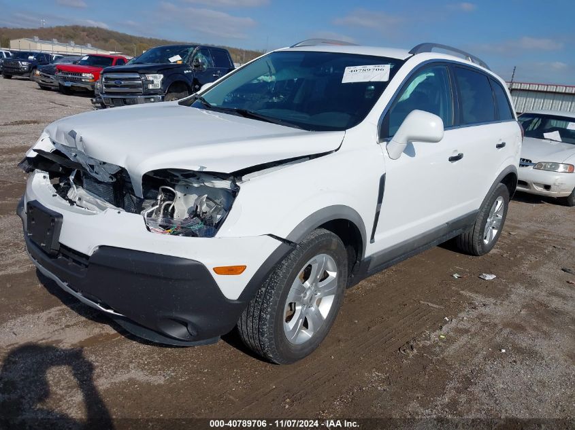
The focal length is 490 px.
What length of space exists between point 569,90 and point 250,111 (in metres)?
25.8

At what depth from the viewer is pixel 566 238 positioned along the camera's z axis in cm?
647

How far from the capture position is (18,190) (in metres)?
5.89

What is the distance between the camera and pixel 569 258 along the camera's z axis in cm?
565

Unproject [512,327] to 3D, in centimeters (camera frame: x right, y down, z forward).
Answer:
(176, 88, 383)

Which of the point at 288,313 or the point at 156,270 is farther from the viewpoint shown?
the point at 288,313

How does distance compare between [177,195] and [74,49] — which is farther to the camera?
[74,49]

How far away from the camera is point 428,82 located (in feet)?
12.7

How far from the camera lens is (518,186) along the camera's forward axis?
8227 millimetres

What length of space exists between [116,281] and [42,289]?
62.9 inches

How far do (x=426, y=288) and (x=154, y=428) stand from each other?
2.78 metres

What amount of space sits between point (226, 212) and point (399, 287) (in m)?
2.42

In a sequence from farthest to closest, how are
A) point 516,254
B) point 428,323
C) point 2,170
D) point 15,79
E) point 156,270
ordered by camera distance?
1. point 15,79
2. point 2,170
3. point 516,254
4. point 428,323
5. point 156,270

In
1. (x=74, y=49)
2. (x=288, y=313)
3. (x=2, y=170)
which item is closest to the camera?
(x=288, y=313)

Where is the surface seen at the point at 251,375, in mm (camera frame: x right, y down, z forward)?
(-214, 956, 2896)

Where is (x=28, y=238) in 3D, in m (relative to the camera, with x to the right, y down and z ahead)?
(-1.58, 0.14, 2.98)

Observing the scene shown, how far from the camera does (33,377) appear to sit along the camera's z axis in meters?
2.68

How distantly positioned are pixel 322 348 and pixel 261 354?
0.55 m

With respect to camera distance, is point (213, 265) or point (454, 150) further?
point (454, 150)

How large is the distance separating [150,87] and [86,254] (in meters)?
8.98

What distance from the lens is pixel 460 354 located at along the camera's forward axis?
3.36 m

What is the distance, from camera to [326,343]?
10.9 feet

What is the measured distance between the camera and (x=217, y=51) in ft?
40.9
